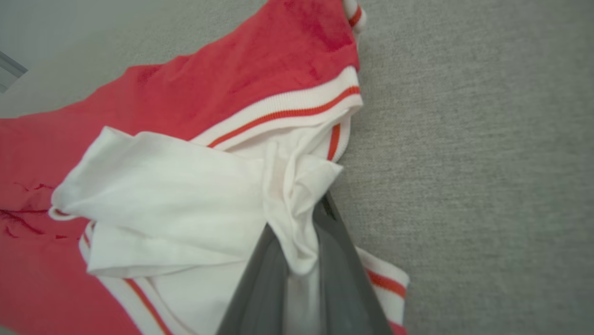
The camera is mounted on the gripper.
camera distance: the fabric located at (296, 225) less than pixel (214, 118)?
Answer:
yep
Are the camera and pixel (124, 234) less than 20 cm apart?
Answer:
yep
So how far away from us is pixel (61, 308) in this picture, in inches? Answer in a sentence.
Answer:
In this image, the depth of pixel (61, 308) is roughly 4.4 in.
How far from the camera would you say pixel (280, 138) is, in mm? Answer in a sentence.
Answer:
Pixel (280, 138) has a depth from the camera of 103 mm.
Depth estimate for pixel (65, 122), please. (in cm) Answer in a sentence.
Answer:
Measured from the camera, pixel (65, 122) is 15.1 cm away.
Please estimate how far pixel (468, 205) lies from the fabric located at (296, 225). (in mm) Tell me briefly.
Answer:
Straight-line distance, pixel (468, 205) to the fabric located at (296, 225): 62 mm.
